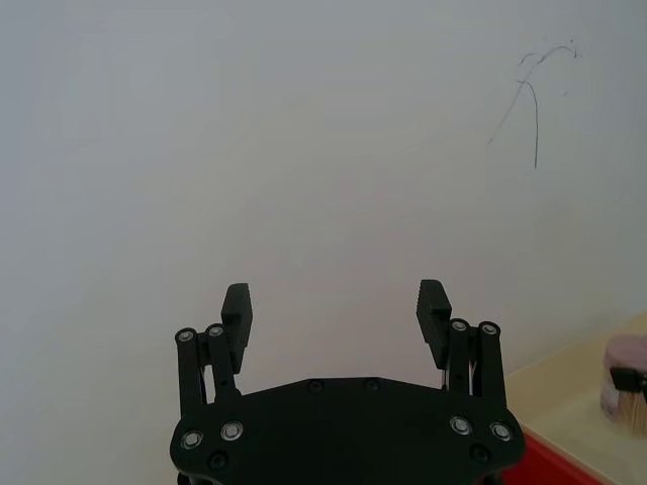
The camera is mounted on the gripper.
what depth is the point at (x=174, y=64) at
around 32.1 centimetres
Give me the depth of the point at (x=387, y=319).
around 43.5 centimetres
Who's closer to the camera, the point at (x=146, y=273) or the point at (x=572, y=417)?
the point at (x=146, y=273)
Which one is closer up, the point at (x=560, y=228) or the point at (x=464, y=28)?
the point at (x=464, y=28)
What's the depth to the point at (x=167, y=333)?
around 34.5 centimetres
